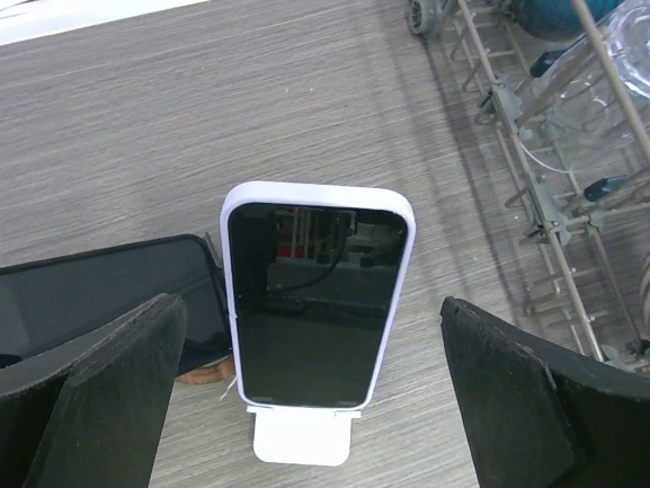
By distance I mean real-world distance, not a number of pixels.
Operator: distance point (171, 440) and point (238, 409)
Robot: Around 5 cm, point to point.
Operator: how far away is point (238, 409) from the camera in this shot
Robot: Around 31 cm.
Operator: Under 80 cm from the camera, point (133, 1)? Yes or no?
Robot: yes
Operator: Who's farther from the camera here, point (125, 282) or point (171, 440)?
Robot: Point (171, 440) is farther.
